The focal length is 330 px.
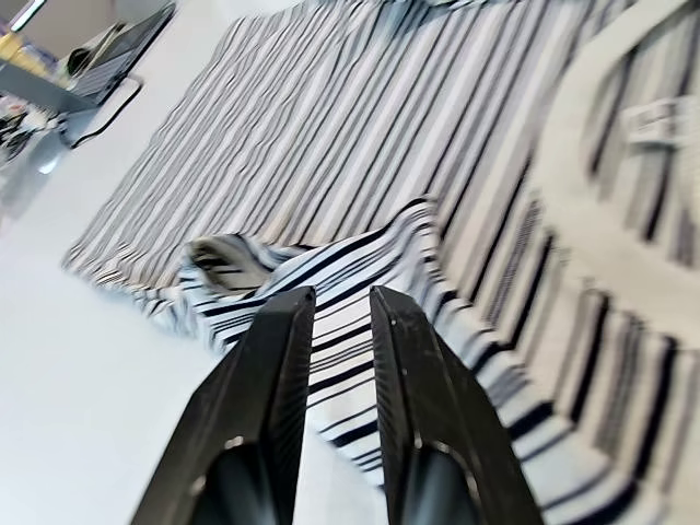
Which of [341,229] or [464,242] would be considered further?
[341,229]

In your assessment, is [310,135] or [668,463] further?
[310,135]

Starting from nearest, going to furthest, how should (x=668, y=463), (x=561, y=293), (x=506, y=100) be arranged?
1. (x=668, y=463)
2. (x=561, y=293)
3. (x=506, y=100)

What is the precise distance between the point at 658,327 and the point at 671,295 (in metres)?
0.011

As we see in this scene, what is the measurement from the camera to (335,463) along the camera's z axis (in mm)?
125

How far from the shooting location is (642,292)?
105mm

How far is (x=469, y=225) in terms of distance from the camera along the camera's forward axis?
0.474 ft

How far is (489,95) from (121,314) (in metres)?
0.275

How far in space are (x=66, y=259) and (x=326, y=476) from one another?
35.6cm

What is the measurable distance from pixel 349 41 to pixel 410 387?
0.993 ft

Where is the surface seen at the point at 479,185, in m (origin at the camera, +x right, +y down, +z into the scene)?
(0.058, -0.044, 0.152)

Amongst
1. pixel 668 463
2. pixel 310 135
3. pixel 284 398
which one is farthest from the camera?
pixel 310 135

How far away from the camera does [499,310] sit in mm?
123

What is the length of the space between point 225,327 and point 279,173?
0.118m

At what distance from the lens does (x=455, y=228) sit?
14.7cm

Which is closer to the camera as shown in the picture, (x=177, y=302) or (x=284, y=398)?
(x=284, y=398)

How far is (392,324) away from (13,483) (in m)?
0.300

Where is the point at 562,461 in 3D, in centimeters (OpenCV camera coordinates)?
(6.0, 5.2, 9.5)

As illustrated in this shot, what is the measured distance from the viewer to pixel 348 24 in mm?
284

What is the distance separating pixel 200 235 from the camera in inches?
9.57

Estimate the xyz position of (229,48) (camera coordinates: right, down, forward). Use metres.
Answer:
(-0.143, -0.269, 0.384)

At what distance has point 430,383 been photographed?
0.061m

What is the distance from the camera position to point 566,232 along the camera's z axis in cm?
12.4
